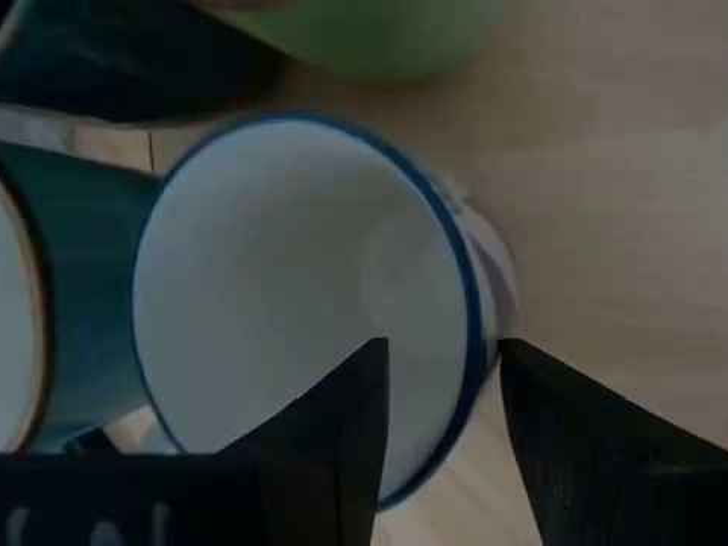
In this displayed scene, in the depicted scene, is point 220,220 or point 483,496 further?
point 483,496

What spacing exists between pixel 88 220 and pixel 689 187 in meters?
0.183

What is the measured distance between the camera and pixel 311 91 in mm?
207

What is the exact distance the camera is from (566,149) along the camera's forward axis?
0.167 meters

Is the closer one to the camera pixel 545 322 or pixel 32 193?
pixel 32 193

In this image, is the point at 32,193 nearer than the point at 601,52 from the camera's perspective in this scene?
Yes

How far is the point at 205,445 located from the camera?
0.128 m

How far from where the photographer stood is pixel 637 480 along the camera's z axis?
5.3cm

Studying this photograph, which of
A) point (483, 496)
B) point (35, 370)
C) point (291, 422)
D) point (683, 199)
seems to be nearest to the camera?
point (291, 422)

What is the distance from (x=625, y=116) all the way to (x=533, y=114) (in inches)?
1.22

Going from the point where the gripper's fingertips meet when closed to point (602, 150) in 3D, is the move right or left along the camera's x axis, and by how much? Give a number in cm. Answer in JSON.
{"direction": "right", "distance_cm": 6.2}

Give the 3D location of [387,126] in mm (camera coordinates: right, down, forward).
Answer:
(10, -58, 195)

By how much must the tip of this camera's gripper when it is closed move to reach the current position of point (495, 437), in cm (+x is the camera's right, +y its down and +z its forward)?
(4.2, 5.9, 12.1)

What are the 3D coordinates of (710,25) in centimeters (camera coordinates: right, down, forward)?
(11.0, -7.9, 14.6)

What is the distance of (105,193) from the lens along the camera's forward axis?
154 mm

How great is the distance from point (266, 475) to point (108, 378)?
0.116 m

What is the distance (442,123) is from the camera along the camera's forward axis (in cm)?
18.5

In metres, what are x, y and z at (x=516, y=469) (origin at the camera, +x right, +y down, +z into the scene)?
(0.072, 0.093, 0.225)

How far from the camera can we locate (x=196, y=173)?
126 millimetres

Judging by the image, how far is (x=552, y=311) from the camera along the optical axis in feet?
0.573

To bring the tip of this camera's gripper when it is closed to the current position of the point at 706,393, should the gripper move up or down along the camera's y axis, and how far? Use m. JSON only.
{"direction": "down", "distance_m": 0.021}

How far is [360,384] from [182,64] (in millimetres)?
137

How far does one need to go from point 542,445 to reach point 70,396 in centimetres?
11.1

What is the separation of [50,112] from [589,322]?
18.6 centimetres

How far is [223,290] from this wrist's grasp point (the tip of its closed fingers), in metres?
0.071

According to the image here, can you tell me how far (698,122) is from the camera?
0.149m

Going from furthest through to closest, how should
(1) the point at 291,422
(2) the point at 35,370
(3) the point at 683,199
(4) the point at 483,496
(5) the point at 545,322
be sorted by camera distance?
(4) the point at 483,496, (5) the point at 545,322, (3) the point at 683,199, (2) the point at 35,370, (1) the point at 291,422
